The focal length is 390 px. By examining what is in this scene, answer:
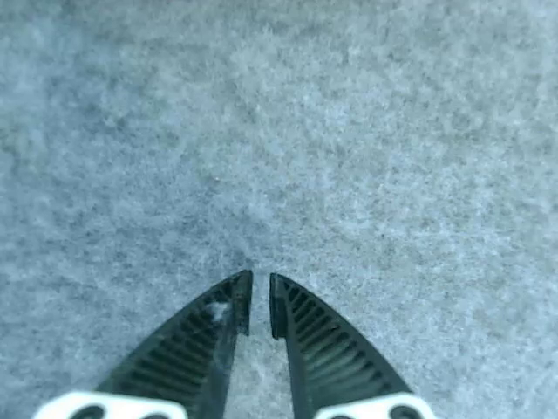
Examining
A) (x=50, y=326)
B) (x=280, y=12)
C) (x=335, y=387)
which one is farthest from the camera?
(x=280, y=12)

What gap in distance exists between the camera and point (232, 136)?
0.452 feet

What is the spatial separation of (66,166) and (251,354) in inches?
3.45

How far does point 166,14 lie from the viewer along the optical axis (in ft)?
0.464

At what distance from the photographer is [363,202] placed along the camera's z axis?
0.140m

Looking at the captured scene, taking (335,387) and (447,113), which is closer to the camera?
(335,387)

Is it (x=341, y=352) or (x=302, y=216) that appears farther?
(x=302, y=216)

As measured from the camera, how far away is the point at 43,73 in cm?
13.5

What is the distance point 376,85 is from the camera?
5.73 inches

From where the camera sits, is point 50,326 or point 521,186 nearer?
point 50,326

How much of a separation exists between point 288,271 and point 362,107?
65 mm

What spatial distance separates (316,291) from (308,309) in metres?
0.027

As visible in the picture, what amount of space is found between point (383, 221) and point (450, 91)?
0.056 m

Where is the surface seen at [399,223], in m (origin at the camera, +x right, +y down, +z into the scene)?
(0.039, 0.005, 0.141)

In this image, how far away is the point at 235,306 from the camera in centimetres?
10.8

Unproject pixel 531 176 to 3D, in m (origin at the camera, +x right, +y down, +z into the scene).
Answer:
(0.091, -0.012, 0.148)

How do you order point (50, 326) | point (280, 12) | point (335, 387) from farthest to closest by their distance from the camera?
point (280, 12) > point (50, 326) > point (335, 387)

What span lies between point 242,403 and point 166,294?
1.69 inches

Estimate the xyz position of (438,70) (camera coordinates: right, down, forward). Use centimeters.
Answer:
(5.6, -5.3, 14.9)

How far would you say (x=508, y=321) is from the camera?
141mm

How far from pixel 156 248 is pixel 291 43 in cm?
8.7

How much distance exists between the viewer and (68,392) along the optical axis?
0.122 m

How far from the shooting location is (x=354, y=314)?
13.6cm
